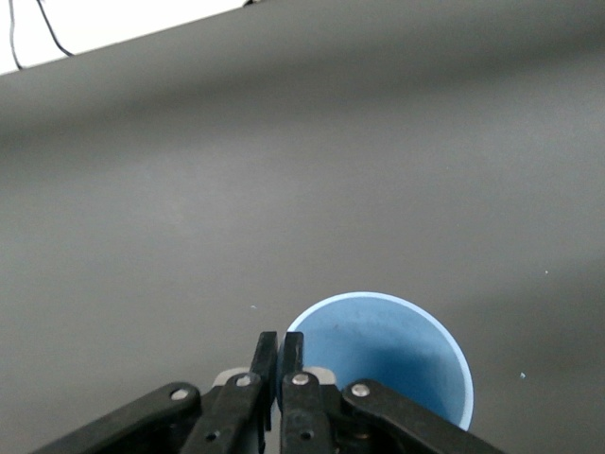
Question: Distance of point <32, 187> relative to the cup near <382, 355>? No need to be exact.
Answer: 27 inches

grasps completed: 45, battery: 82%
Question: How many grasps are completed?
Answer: 45 grasps have been completed.

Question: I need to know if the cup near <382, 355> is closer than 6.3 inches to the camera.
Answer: No

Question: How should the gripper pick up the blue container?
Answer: Open the jaws, straddle the rim and close gently on the wall so it doesn't tip or get crushed.

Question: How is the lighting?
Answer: It's fairly dim and soft over the grey surface, with a bright, washed-out patch at the top left.

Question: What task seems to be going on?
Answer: Probably reaching for a blue cup

